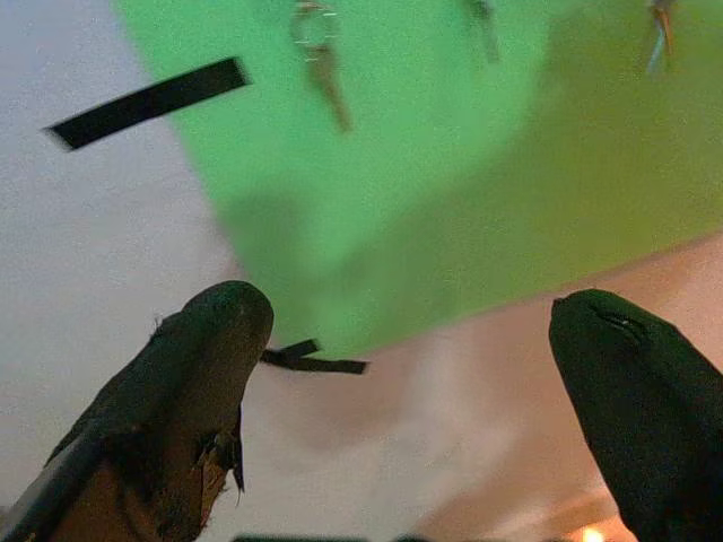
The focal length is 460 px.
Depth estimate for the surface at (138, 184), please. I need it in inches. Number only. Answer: 11.5
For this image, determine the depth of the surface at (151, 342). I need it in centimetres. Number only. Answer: 7.6
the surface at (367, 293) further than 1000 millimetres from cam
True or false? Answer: False.
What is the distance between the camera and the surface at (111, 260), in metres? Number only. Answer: 0.316
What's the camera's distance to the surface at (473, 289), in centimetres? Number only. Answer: 42.3
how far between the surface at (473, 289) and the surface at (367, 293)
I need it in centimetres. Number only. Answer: 10.2
